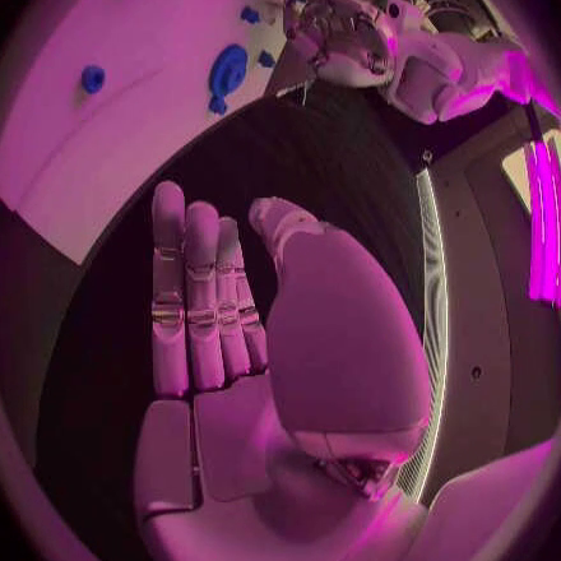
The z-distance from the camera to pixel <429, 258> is 127 cm.
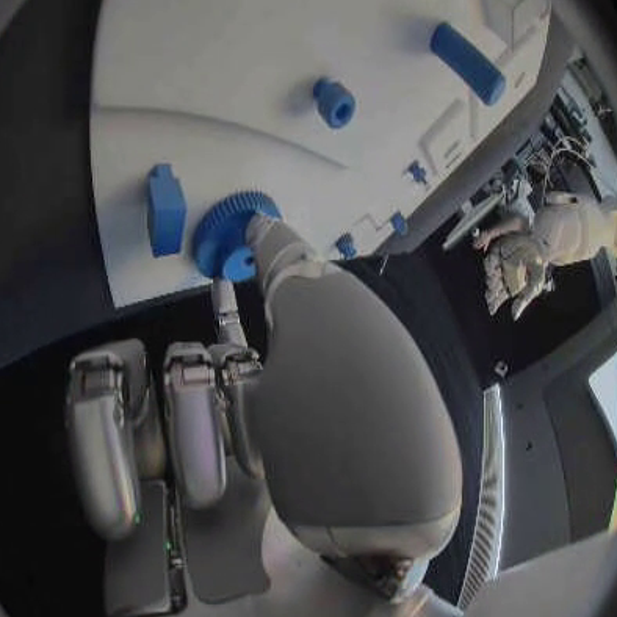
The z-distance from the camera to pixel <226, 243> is 12 cm.
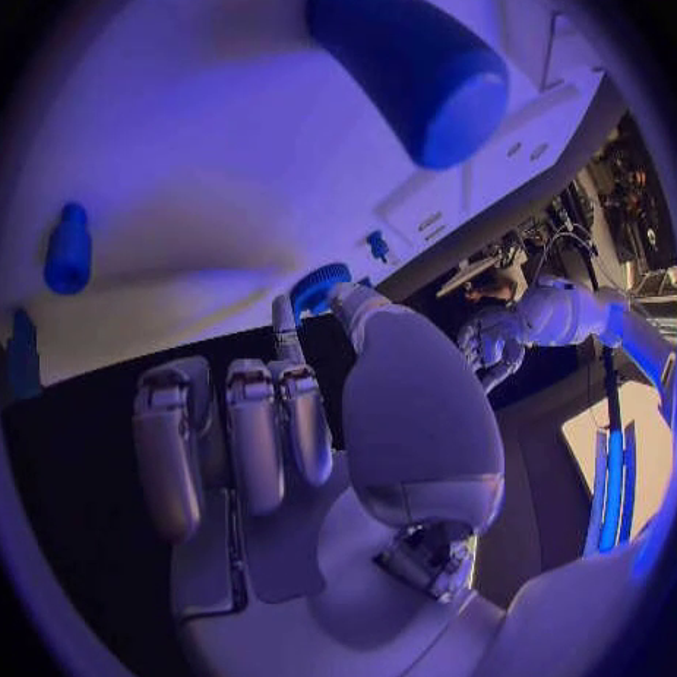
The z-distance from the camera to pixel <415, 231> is 16 cm.
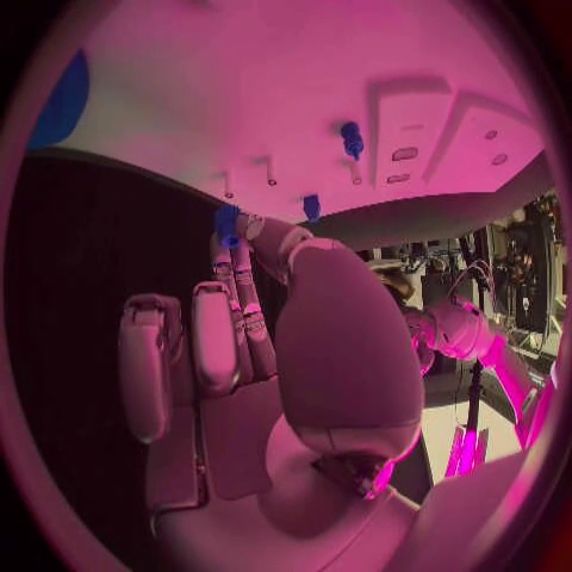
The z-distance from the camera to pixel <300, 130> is 9 cm.
